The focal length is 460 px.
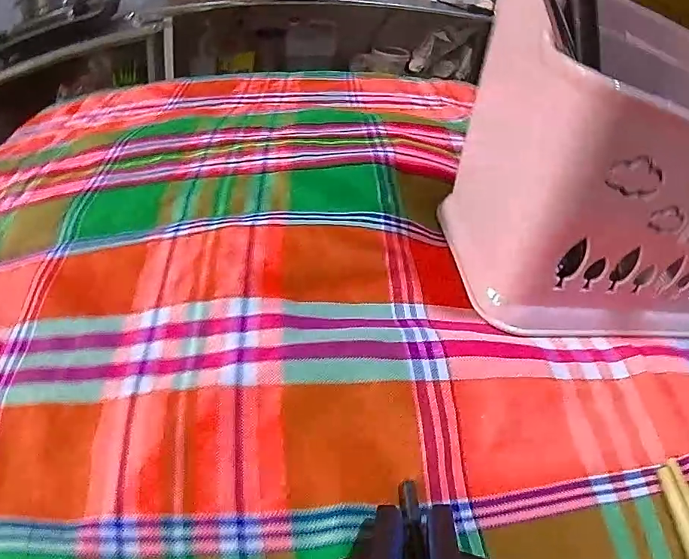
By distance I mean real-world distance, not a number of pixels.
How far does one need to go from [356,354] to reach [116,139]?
9.91 inches

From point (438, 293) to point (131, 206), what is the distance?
0.161 meters

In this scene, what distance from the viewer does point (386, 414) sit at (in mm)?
144

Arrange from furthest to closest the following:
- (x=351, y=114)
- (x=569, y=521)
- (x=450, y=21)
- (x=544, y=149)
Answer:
(x=450, y=21), (x=351, y=114), (x=544, y=149), (x=569, y=521)

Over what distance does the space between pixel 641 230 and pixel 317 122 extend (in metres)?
0.212

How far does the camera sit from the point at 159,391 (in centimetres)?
14.4

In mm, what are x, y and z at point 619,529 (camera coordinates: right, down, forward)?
(89, 78, 114)

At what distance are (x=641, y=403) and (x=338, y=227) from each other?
0.500ft

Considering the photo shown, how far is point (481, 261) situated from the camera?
19.4 centimetres

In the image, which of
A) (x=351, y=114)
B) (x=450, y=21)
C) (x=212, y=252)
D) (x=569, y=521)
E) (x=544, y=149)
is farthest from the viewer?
(x=450, y=21)

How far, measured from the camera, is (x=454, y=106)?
1.315 ft

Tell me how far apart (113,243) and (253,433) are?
125 millimetres

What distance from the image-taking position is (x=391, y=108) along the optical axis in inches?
14.99

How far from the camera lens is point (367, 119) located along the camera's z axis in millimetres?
306

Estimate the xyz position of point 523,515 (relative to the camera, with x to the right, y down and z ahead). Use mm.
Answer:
(54, 70, 119)

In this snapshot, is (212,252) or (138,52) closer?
(212,252)

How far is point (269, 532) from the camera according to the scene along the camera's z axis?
113mm

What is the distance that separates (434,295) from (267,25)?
1399mm

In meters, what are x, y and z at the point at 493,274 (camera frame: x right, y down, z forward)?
(0.060, -0.003, 0.184)

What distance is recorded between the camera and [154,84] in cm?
43.0

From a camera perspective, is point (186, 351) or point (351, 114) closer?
point (186, 351)

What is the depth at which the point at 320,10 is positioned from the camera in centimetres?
129.1

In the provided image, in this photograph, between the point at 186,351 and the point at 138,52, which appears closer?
the point at 186,351
